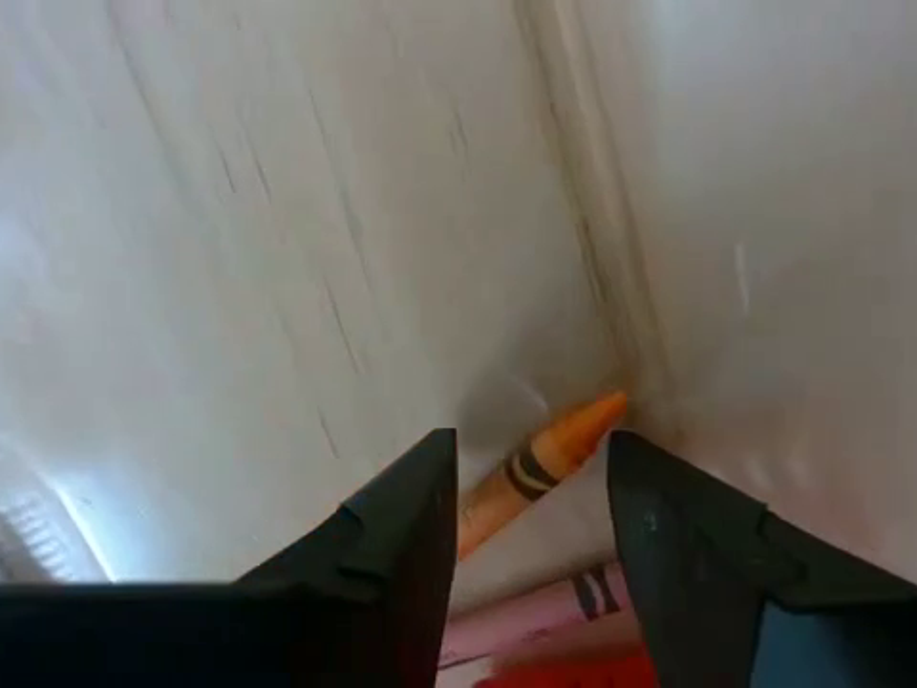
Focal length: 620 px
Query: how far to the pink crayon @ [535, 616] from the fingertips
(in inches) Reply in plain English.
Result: The gap from the gripper tips to the pink crayon @ [535, 616] is around 1.5 inches.
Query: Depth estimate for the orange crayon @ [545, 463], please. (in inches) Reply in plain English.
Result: Along the camera's viewing axis, the orange crayon @ [545, 463] is 4.2 inches out.
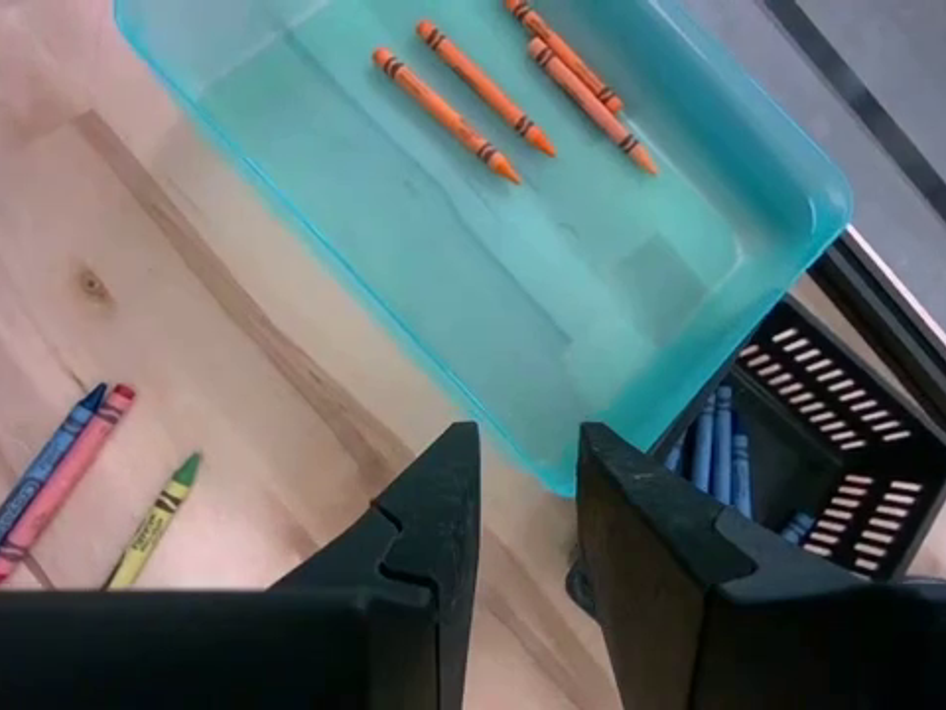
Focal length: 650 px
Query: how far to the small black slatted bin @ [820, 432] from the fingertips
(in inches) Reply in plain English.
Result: The gap from the gripper tips to the small black slatted bin @ [820, 432] is around 10.1 inches.
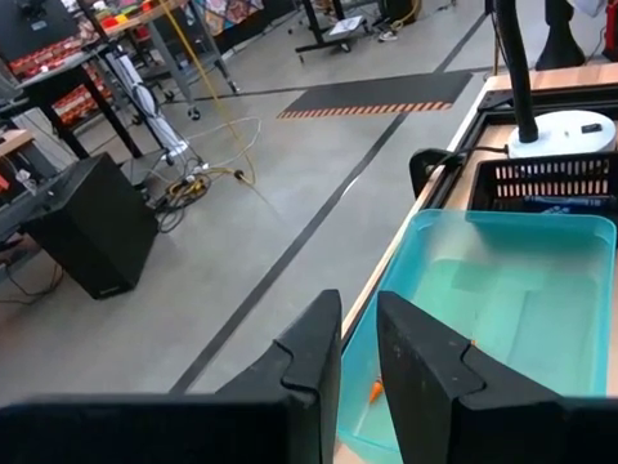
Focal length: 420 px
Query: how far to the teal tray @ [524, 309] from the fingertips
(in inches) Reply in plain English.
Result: The gap from the gripper tips to the teal tray @ [524, 309] is around 13.6 inches.
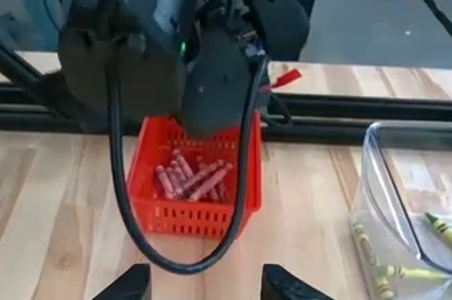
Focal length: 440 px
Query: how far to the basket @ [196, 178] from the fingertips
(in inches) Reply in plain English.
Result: The gap from the gripper tips to the basket @ [196, 178] is around 12.9 inches.
